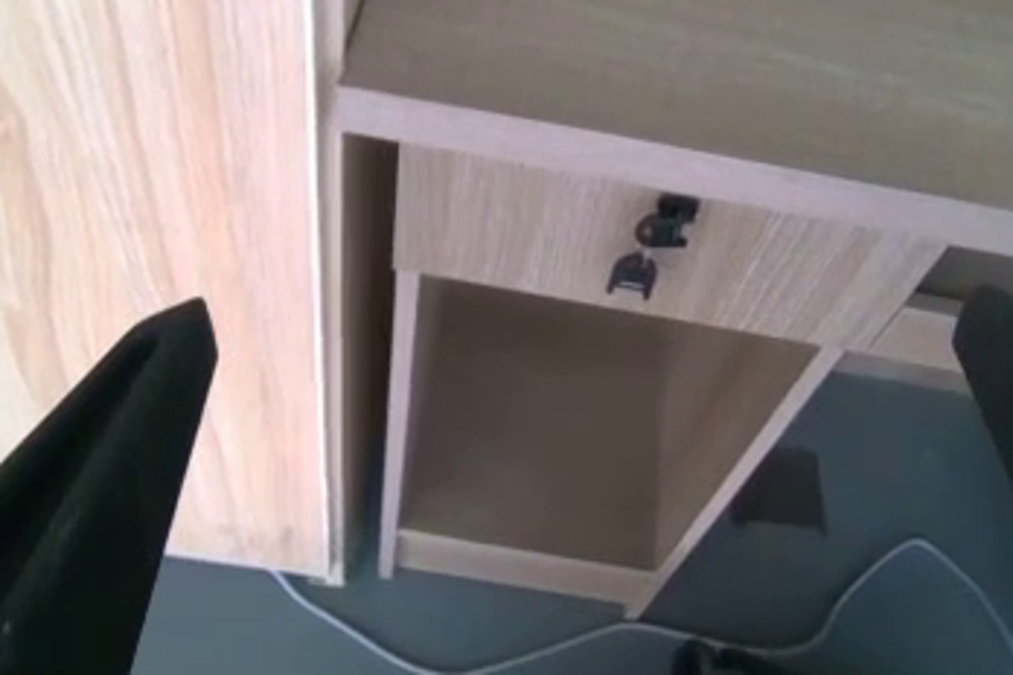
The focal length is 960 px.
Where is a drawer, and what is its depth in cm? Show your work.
Pixel: (513, 228)
Endpoints: (401, 205), (905, 299)
Span in the image = √((905 - 401)² + (299 - 205)²) = 513 px
Actual span ≈ 28.5 cm
Distance from the camera = focal length × actual span / span in the image = 960 × 28.5 / 513 = 53.3 cm
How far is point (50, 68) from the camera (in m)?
0.455
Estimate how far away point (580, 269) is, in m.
0.543
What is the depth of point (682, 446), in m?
0.931
